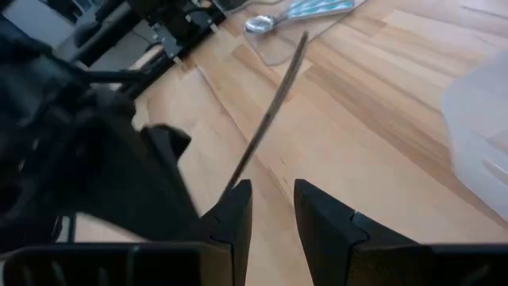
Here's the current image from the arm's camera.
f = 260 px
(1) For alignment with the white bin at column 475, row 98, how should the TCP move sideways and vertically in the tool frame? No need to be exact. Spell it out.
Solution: Right: five inches / up: one inch
